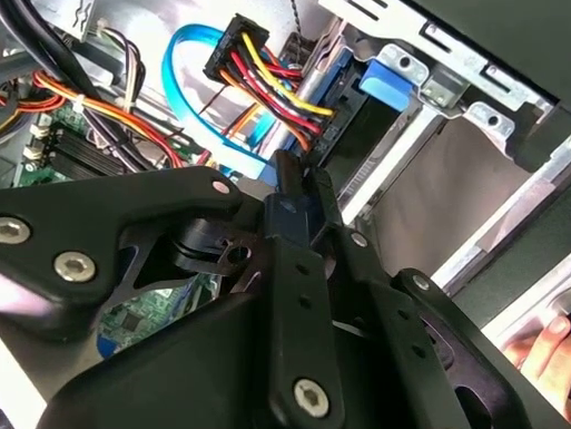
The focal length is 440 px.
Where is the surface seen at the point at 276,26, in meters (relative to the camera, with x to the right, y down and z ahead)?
(-0.006, -0.122, 0.283)

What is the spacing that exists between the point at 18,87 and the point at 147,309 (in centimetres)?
21.4

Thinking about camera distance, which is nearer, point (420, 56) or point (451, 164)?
point (420, 56)

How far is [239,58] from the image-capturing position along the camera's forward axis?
0.154 meters

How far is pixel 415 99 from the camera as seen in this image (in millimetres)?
153

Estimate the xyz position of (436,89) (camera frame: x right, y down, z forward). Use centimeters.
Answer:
(5.0, -4.1, 14.6)

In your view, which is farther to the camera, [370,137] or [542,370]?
[542,370]

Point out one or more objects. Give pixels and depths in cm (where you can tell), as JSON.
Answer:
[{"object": "light blue data cable", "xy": [171, 76]}, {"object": "black power connector", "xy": [236, 41], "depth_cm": 15.2}]

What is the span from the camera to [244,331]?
0.081 meters

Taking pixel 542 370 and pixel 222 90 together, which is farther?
pixel 542 370

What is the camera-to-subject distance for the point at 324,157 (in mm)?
163

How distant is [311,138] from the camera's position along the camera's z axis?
15.6 cm

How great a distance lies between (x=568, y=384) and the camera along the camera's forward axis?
0.340 m

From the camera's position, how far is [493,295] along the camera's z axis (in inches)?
6.46

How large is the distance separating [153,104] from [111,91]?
30 mm

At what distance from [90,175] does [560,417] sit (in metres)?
0.319

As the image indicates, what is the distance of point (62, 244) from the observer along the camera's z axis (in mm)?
73

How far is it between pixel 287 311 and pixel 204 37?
0.138m
